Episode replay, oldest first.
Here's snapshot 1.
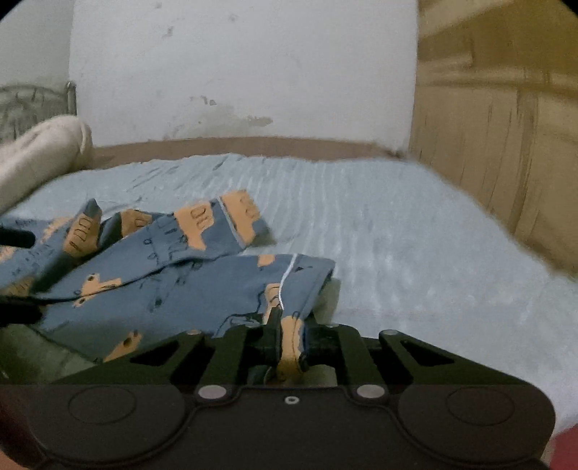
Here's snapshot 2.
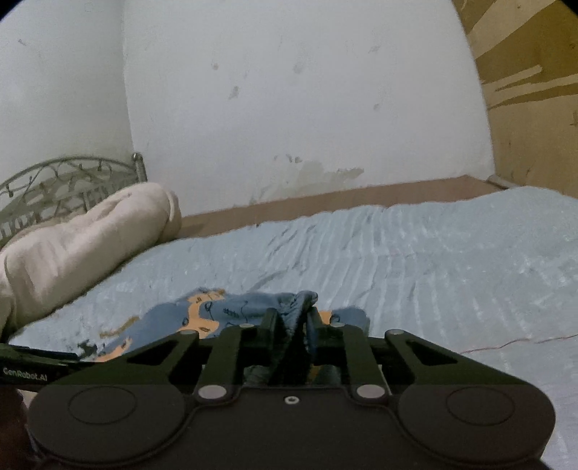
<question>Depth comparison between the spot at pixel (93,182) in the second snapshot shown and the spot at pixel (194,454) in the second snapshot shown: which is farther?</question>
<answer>The spot at pixel (93,182) in the second snapshot shown.</answer>
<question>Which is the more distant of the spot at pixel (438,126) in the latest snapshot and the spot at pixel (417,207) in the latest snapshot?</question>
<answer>The spot at pixel (438,126) in the latest snapshot.</answer>
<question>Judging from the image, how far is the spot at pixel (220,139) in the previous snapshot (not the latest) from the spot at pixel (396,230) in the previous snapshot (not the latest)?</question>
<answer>120.8 cm.</answer>
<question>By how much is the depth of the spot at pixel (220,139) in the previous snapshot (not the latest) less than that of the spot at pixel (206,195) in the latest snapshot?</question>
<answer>41.1 cm.</answer>
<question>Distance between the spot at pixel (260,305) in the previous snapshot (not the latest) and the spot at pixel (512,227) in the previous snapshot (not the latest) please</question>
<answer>58.7 cm.</answer>
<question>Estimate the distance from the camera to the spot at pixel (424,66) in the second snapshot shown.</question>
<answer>100.6 cm.</answer>
